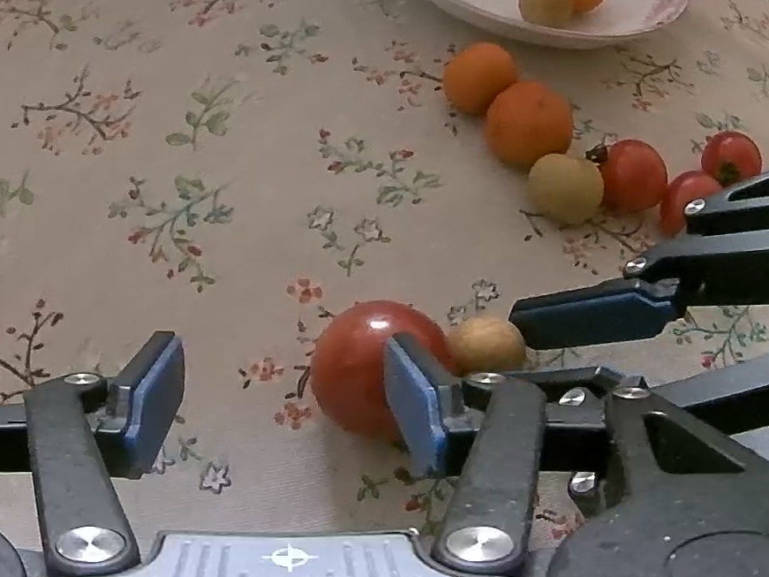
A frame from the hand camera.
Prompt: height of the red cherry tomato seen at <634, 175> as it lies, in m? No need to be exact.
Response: 0.03 meters

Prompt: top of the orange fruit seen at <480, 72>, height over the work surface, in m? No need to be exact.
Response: 0.03 meters

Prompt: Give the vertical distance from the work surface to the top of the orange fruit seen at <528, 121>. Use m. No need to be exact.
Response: 0.03 meters

